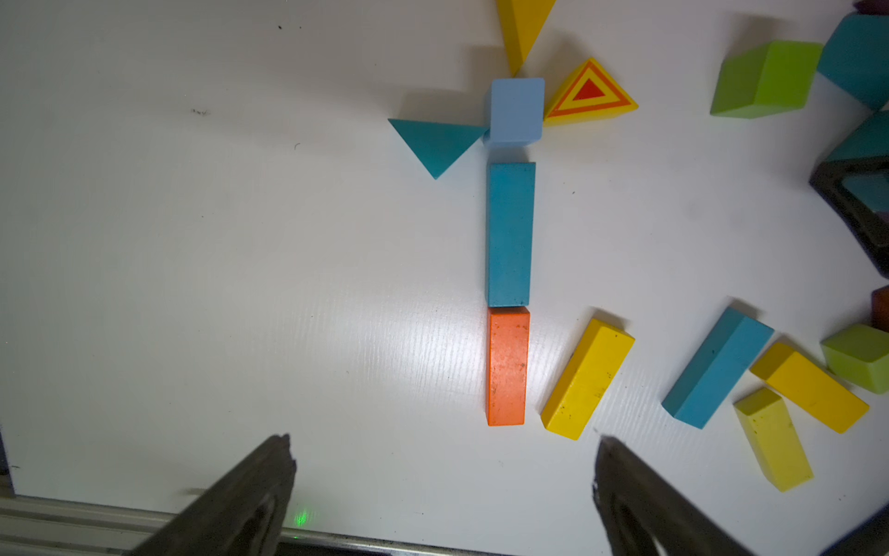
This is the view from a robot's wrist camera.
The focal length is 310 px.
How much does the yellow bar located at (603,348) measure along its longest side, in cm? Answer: ~9.1 centimetres.
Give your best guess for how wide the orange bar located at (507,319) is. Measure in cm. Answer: ~2.8 centimetres.
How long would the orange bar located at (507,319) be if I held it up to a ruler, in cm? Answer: ~9.1 centimetres.
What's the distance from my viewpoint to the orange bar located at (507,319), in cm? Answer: ~22.2 centimetres.
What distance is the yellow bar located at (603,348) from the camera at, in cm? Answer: ~22.9 centimetres.
